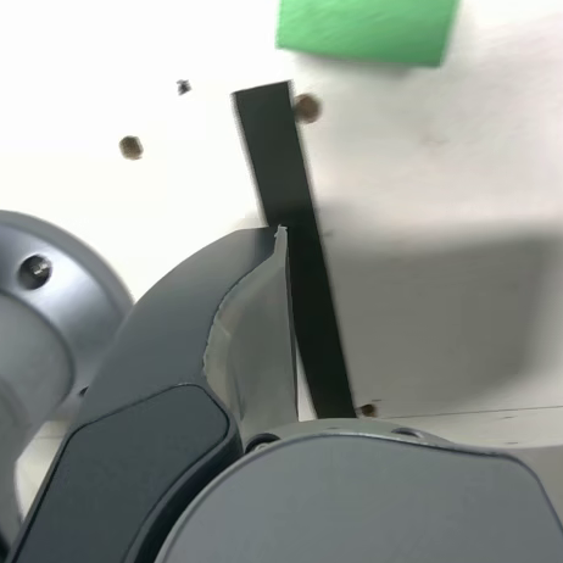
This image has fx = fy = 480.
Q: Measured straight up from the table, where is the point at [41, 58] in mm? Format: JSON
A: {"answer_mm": 0}
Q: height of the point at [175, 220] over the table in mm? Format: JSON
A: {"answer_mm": 0}
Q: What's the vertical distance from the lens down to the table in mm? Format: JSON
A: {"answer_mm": 163}
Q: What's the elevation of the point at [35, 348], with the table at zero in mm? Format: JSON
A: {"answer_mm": 34}
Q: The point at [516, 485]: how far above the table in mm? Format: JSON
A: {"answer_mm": 125}
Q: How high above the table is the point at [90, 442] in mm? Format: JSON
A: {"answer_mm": 118}
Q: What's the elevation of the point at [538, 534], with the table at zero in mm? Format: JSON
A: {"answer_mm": 131}
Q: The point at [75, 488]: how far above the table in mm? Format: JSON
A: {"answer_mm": 125}
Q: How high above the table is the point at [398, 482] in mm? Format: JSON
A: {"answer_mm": 125}
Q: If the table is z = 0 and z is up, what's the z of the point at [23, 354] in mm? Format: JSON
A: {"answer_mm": 40}
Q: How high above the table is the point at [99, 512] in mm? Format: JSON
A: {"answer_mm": 128}
